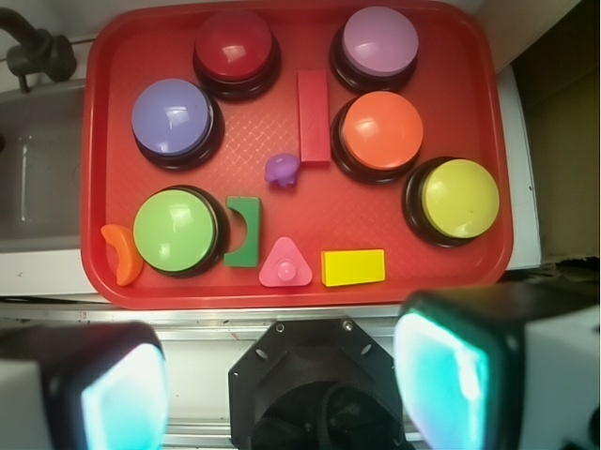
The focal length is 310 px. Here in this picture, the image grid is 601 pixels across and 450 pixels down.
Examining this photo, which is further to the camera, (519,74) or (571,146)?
(519,74)

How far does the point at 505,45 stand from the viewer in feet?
0.97

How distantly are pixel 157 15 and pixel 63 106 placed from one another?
13.7 cm

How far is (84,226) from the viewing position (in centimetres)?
28.5

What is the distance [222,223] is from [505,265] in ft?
0.91

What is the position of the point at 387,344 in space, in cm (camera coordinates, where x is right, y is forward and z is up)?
(9.6, 28.8, -10.9)

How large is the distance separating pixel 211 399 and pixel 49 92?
0.36m

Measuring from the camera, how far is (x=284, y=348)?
0.881ft

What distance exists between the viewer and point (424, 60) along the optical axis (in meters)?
0.31

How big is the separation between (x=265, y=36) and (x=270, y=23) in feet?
0.16

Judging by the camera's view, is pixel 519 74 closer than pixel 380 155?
No

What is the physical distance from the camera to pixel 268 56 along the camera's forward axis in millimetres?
282

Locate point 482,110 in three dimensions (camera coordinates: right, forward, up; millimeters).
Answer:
(204, 308, 124)

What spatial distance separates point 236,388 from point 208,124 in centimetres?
23.7

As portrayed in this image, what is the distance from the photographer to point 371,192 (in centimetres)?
30.3

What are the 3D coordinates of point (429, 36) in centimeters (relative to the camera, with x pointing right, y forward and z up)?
(15.5, 31.7, 20.8)

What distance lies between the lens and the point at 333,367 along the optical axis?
0.23 metres

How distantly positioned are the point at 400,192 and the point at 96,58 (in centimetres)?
33.7

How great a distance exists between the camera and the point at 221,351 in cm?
28.8

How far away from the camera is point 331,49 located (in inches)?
12.02
